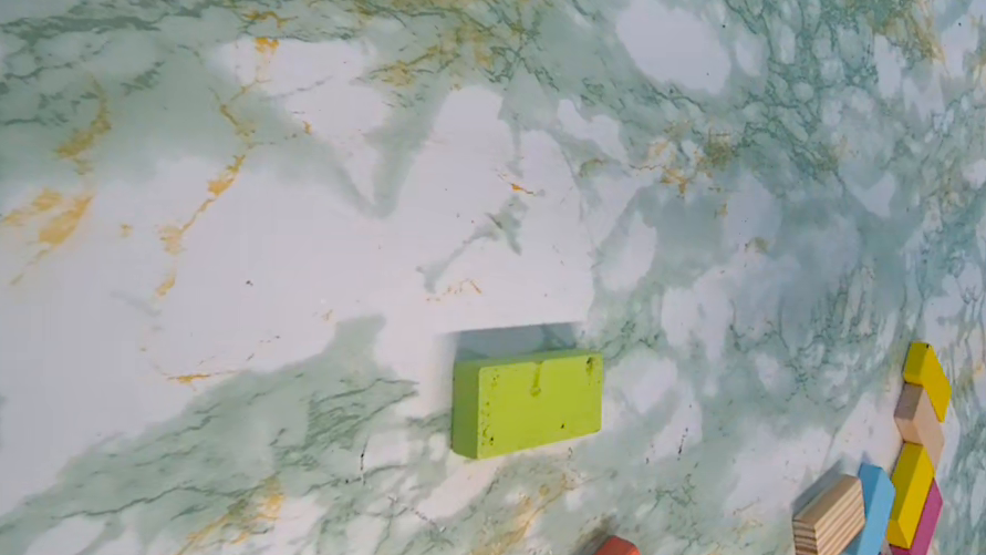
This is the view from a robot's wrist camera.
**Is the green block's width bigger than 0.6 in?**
yes

